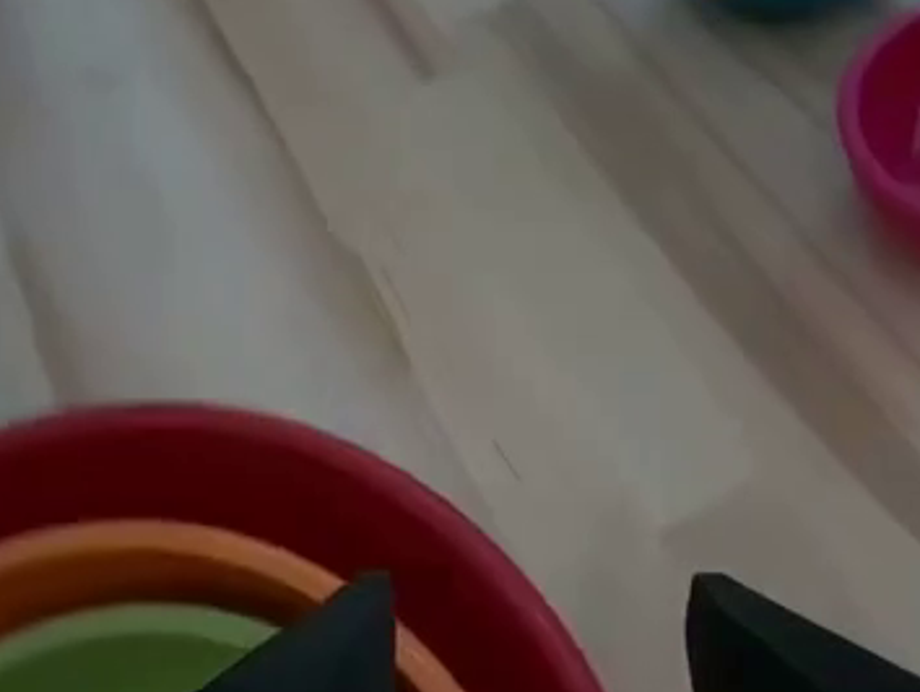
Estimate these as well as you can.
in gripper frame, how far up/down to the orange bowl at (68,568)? 1.9in down.
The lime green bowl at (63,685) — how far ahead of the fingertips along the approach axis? 3.6in.
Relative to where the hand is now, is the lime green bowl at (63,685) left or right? Left.
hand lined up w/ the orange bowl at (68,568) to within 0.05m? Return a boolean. False
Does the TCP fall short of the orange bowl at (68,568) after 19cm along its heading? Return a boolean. False
